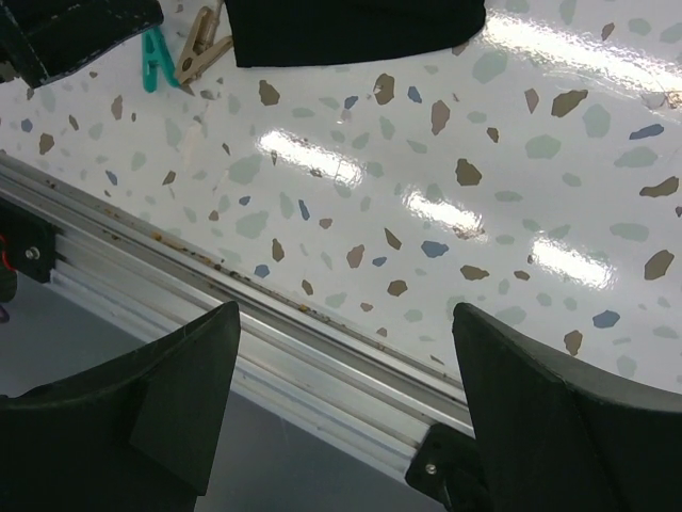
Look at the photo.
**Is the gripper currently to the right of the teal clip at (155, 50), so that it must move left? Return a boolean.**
True

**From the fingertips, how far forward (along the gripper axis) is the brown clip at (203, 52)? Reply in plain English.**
22.5 cm along the approach axis.

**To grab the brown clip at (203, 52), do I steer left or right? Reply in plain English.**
From what I can see, left.

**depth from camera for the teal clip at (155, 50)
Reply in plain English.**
About 31.3 cm.

